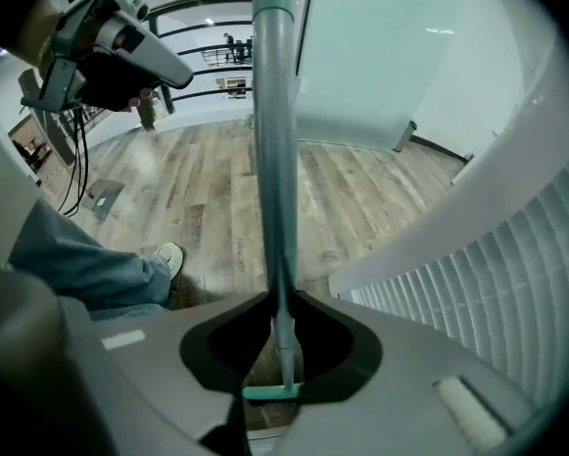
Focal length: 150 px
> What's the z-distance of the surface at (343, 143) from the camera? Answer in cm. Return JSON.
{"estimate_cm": 95.1}
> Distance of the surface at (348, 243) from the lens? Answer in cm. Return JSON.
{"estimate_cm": 56.3}
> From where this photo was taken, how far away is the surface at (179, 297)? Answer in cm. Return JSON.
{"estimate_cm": 39.4}
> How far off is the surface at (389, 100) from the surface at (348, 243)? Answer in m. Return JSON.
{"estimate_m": 0.986}
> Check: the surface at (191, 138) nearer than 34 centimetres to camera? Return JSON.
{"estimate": false}
